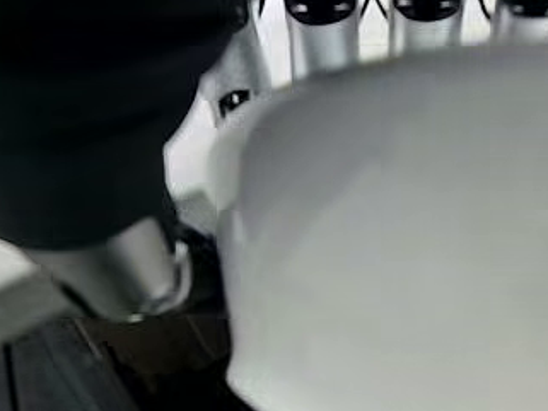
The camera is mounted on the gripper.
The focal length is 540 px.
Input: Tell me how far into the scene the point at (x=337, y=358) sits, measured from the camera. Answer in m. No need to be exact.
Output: 0.10 m
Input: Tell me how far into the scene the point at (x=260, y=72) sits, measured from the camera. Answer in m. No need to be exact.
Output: 0.13 m
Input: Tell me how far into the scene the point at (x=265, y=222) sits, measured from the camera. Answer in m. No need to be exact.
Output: 0.11 m
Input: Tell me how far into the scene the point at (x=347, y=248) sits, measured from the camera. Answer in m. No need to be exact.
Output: 0.10 m
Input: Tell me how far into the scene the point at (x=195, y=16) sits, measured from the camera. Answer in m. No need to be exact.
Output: 0.06 m
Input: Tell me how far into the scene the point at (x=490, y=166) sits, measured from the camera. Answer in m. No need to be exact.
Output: 0.08 m
